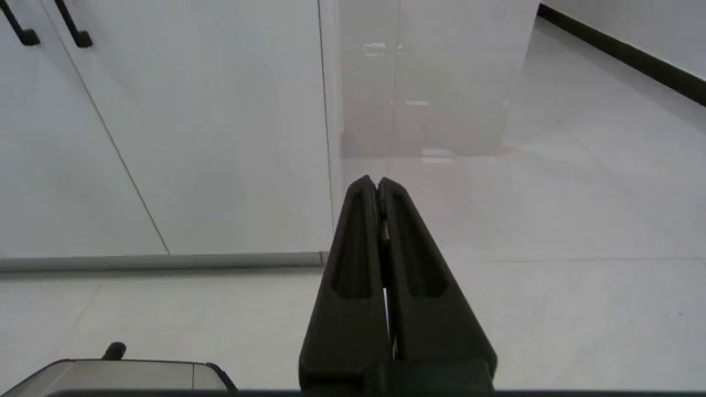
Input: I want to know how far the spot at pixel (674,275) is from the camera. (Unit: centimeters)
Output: ~88.9 cm
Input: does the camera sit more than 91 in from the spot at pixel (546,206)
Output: No
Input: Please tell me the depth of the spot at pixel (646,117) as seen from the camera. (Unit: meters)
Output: ~1.437 m
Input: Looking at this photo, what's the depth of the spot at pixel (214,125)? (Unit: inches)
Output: ~24.3 in
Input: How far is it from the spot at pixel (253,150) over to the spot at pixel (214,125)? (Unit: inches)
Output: ~3.0 in
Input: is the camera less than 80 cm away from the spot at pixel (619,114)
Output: No
